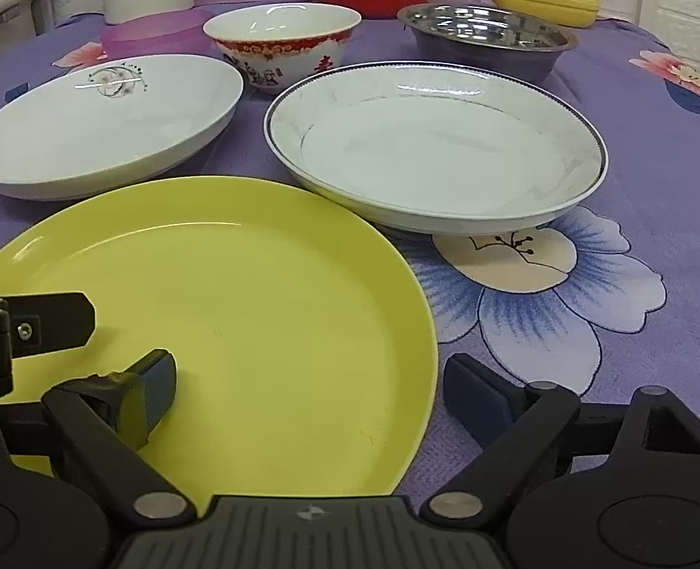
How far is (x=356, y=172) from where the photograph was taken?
25.1cm

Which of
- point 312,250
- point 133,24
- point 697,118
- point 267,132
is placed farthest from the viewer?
point 133,24

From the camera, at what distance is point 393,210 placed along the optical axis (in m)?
0.188

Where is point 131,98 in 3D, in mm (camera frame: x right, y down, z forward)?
(-156, -132, 321)

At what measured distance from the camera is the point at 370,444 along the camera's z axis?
13.9cm

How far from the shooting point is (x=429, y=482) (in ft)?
0.423

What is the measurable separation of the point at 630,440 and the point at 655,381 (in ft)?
0.361

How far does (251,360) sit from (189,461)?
42 millimetres

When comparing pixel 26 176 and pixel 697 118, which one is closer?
pixel 26 176

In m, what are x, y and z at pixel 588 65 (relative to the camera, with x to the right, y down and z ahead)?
(0.234, -0.203, 0.413)

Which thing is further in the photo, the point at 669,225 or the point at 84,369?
the point at 669,225

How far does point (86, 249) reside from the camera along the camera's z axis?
0.662 feet

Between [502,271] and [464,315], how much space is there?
0.106 feet

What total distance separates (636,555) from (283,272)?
16.5cm

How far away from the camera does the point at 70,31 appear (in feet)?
1.794

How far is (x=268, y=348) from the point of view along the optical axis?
0.170 metres

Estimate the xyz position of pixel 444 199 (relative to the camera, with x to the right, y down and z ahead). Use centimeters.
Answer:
(4.6, -4.0, 23.8)

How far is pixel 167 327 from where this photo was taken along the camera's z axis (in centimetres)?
17.6

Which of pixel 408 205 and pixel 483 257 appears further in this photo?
pixel 408 205

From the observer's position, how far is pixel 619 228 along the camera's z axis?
227 mm

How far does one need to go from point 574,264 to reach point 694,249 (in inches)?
3.10

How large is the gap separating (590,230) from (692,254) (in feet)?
0.196

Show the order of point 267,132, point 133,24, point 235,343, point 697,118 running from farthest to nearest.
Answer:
point 133,24
point 697,118
point 267,132
point 235,343
